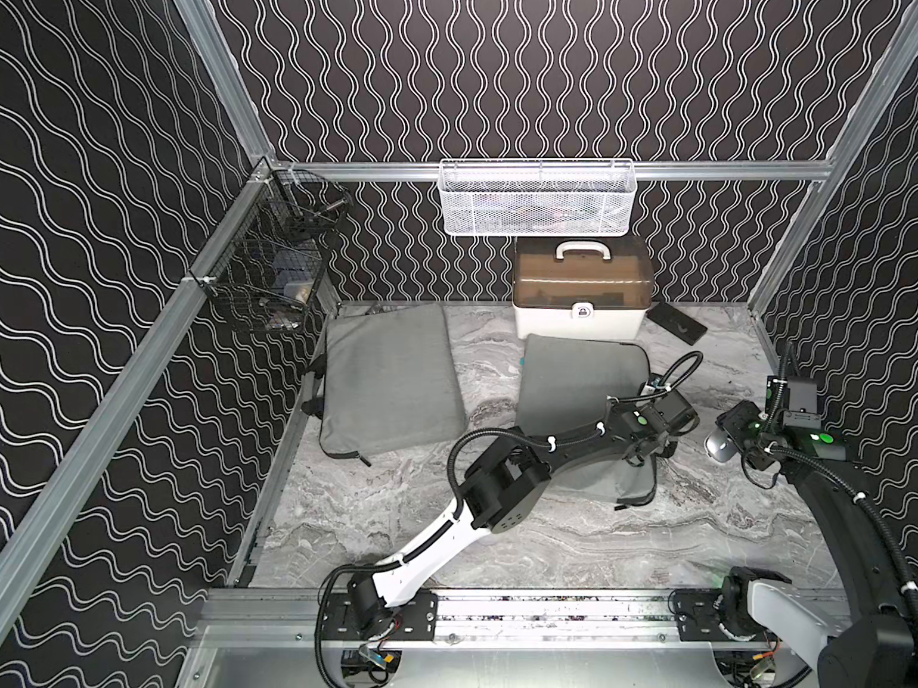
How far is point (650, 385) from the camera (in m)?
0.870
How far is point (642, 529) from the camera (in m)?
0.853
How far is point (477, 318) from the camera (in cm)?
120.1
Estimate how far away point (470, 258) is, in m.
1.159
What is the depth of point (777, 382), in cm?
63.1
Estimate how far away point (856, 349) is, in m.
0.889
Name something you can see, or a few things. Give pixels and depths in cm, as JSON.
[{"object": "brown lid storage box", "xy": [576, 287], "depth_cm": 98.2}, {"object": "black flat pouch", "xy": [679, 325], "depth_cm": 115.5}]
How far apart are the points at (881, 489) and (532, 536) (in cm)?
65.3
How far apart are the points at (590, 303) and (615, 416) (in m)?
0.376
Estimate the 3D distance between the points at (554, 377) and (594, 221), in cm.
35.8
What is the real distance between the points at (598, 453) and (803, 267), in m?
0.788
